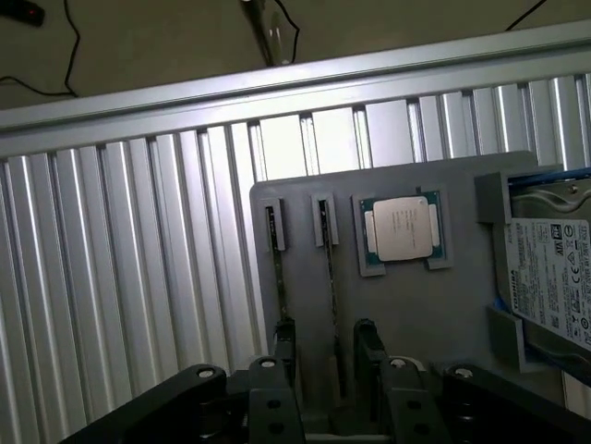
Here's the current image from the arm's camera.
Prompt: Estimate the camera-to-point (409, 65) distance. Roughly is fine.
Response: 26 centimetres.

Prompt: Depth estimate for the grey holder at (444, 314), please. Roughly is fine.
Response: 26 centimetres.

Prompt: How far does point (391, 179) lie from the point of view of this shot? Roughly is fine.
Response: 26 centimetres.

